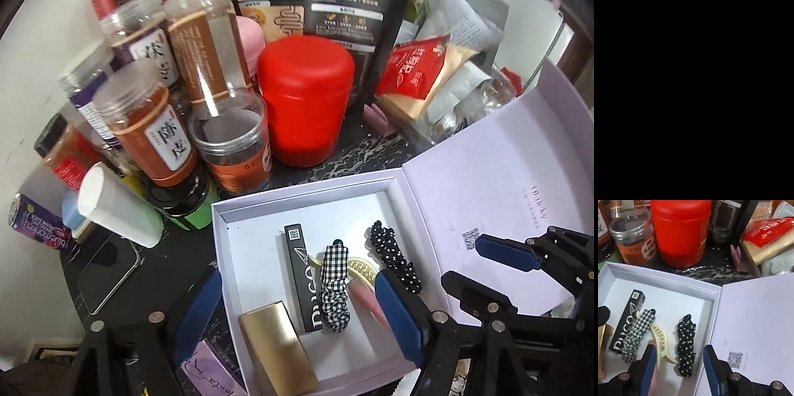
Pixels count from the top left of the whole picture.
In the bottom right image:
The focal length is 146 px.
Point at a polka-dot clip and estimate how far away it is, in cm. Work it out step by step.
Pixel: (686, 346)
Edge pixels: (685, 376), (686, 314)
Size in pixels = sqrt((686 - 685)^2 + (376 - 314)^2) = 62 px
True size: about 10.1 cm
Depth = focal length * true size / size in pixels = 146 * 10.1 / 62 = 23.8 cm
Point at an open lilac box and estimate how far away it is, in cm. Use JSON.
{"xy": [663, 277], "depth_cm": 24.7}
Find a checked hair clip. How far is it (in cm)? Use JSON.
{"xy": [638, 335], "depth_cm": 22.0}
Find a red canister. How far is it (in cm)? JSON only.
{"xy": [681, 228], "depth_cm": 20.3}
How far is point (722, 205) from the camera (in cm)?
21.3
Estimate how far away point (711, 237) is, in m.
0.291
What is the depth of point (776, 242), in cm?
19.6
